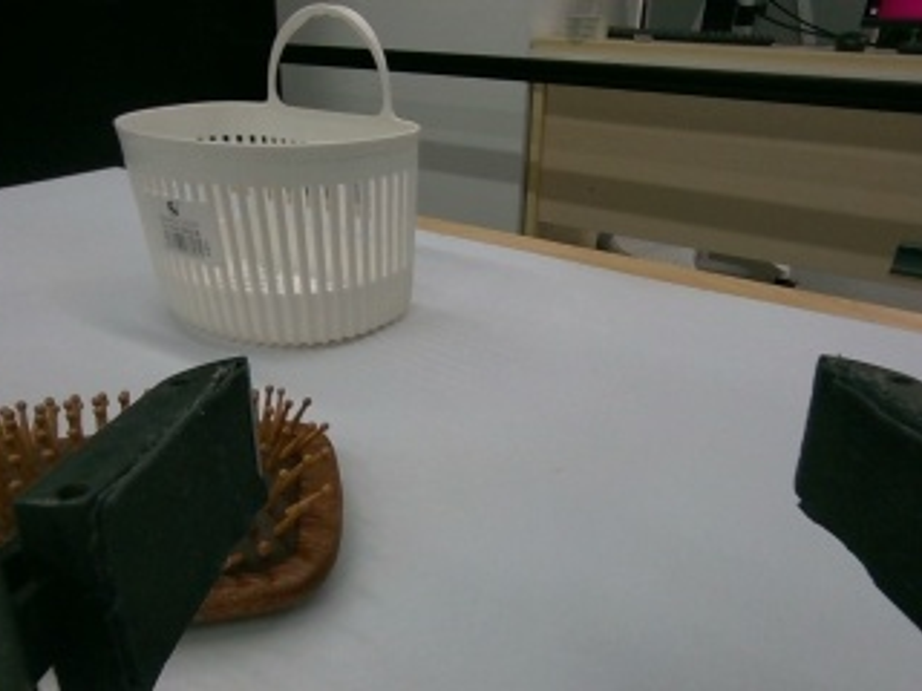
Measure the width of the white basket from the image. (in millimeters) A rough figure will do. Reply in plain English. I'd say 146 mm.
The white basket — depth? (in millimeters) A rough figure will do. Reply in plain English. Around 272 mm.
